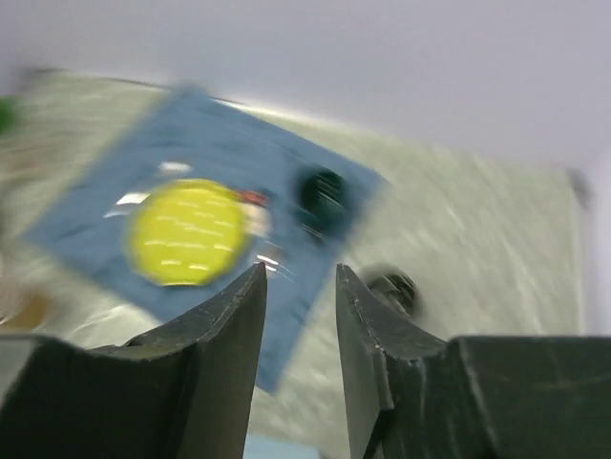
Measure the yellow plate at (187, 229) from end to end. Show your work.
Real size ≈ 20.0 cm
Opposite edges: (127, 234), (244, 230)
Size in pixels = √((244 − 127)² + (234 − 230)²) = 117 px
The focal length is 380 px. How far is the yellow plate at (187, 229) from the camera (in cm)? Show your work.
Distance from the camera = focal length × real size / size in pixels = 380 × 20.0 / 117 = 65.0 cm
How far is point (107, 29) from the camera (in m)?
0.671
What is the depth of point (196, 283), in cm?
59.3
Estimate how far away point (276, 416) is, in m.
0.526
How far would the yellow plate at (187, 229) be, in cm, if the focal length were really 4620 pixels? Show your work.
Distance from the camera = focal length × real size / size in pixels = 4620 × 20.0 / 117 = 789.7 cm
